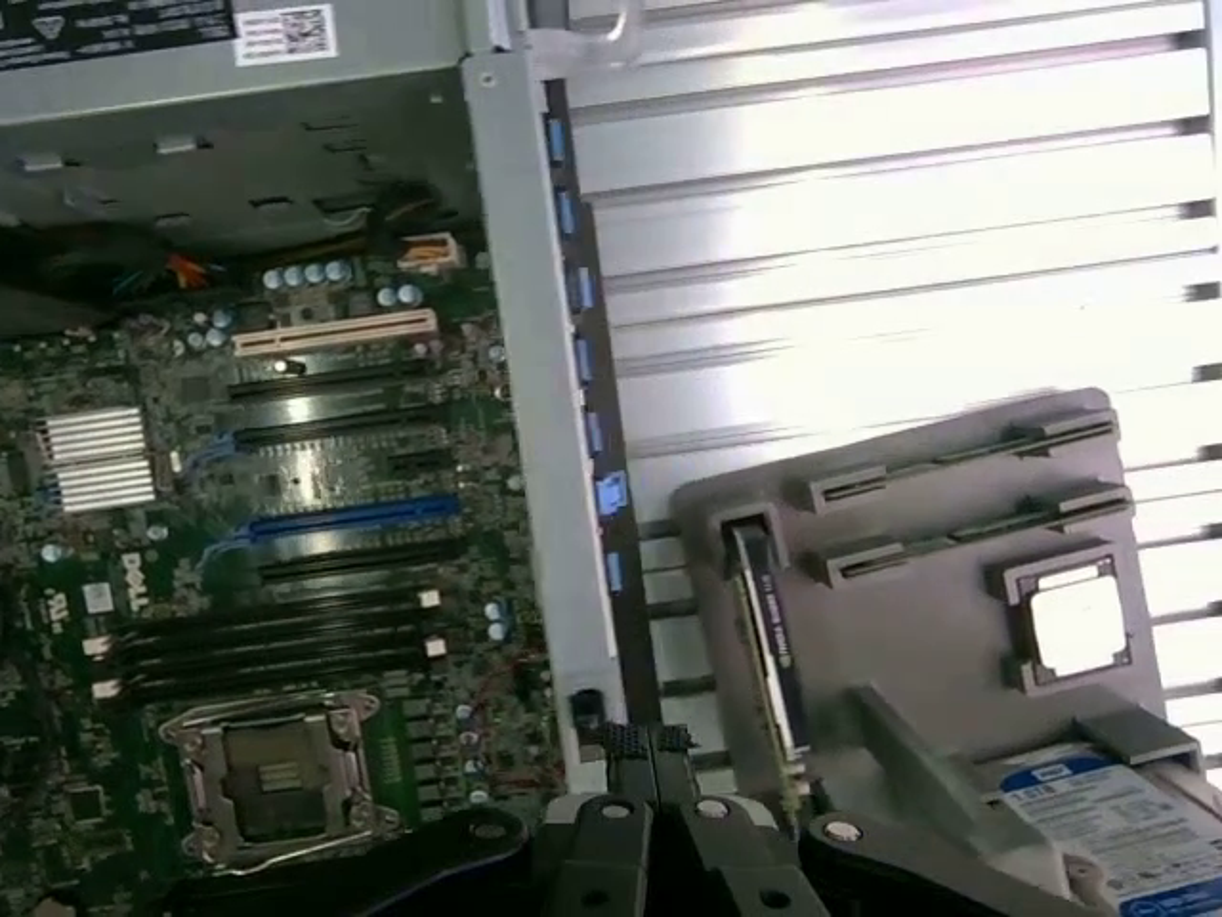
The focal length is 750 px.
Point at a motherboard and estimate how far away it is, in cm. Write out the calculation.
Pixel: (273, 650)
Endpoints: (207, 290), (284, 862)
Size in the image = sqrt((284 - 207)**2 + (862 - 290)**2) = 577 px
True size ~ 26.5 cm
Distance from the camera = focal length * true size / size in the image = 750 * 26.5 / 577 = 34.4 cm
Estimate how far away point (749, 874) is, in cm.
8.8
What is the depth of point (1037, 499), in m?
0.358
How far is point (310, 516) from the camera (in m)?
0.342
